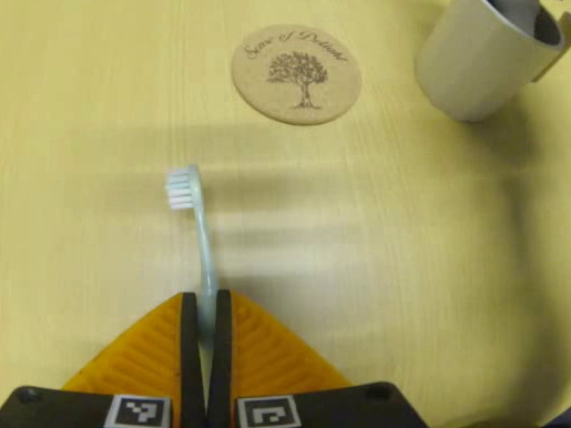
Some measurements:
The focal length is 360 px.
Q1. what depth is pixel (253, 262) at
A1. About 17 centimeters from the camera.

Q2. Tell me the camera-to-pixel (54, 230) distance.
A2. 16 centimeters, roughly.

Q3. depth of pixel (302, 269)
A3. About 18 centimeters.

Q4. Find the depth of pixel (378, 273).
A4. It's 18 centimeters away.

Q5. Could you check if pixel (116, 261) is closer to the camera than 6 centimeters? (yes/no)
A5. No.

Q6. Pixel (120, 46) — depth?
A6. I'd estimate 18 centimeters.

